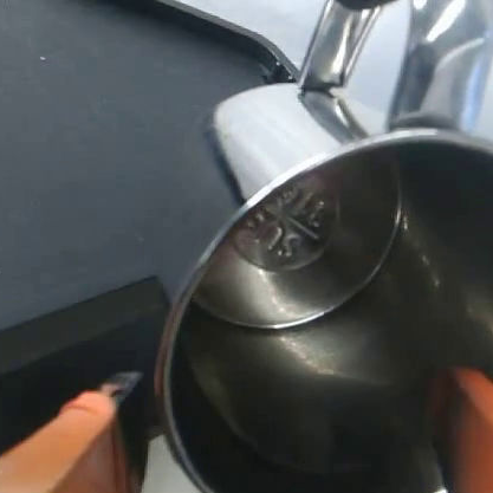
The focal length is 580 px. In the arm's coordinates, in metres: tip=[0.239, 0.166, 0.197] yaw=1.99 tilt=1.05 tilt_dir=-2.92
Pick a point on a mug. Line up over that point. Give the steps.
Mug: at (316, 354)
Where the gripper would land: (269, 449)
Offset right in the image ≈ 0.012 m
Offset up in the image ≈ 0.026 m
Image right, in the arm's axes = (cos(yaw), sin(yaw)) = (cos(1.99), sin(1.99)) = (-0.407, 0.913)
Image up, in the arm's axes = (-sin(yaw), cos(yaw)) = (-0.913, -0.407)
Move = offset right · image right + offset up · image up = 0.012 · (-0.407, 0.913) + 0.026 · (-0.913, -0.407) = (-0.029, 0.000) m
Target = tip + move = (0.239, 0.166) + (-0.029, 0.000) = (0.210, 0.166) m
Length of the move = √((-0.029)² + 0.000²) = 0.029 m
Lined up before the move (within 0.02 m)? 0.029 ≥ 0.02, so no
